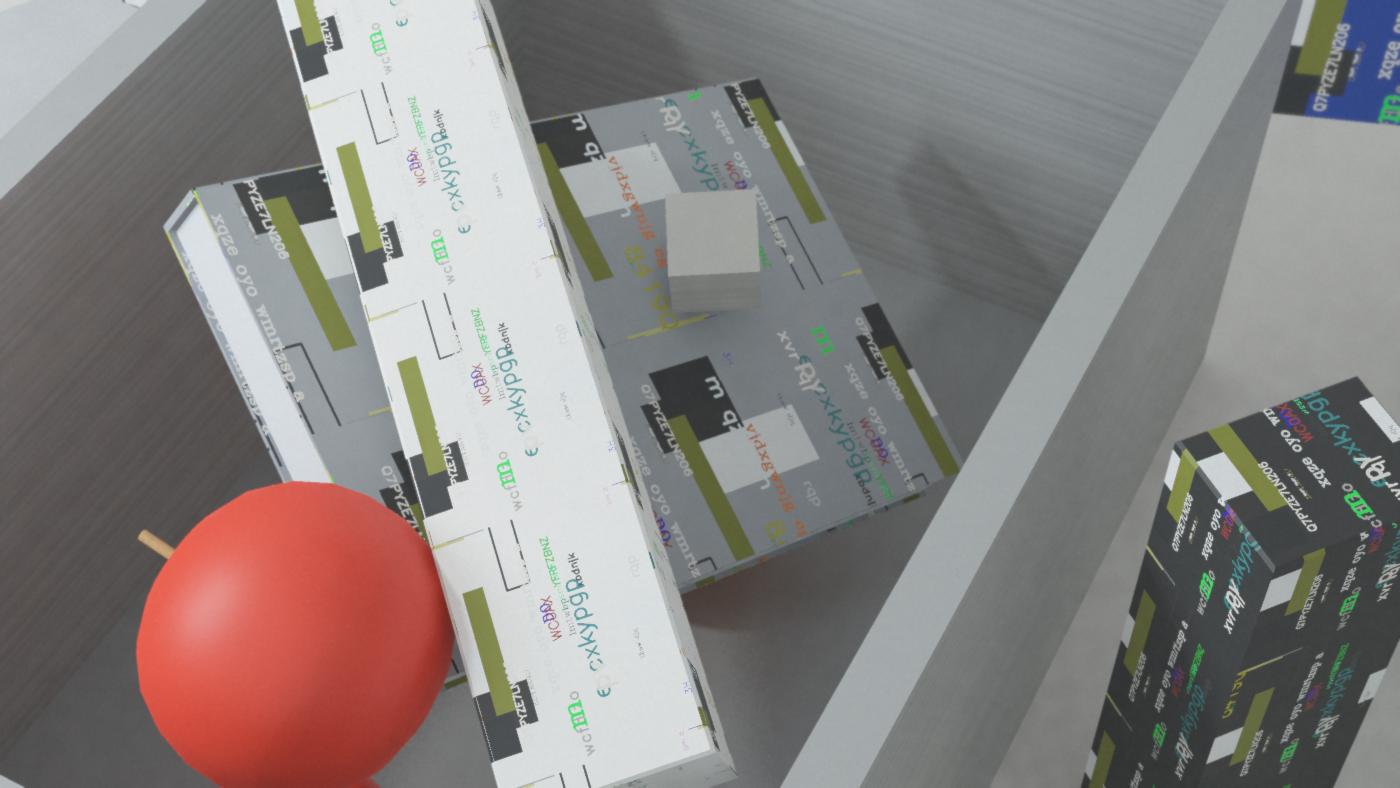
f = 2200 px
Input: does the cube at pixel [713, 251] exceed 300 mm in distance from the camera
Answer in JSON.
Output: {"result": true}
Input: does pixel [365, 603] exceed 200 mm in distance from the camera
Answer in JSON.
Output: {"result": true}
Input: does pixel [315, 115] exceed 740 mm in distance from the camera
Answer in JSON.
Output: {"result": false}
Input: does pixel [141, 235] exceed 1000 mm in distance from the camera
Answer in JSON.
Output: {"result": false}
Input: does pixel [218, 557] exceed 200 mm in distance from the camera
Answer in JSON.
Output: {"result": true}
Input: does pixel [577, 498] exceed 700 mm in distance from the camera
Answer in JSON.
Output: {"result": false}
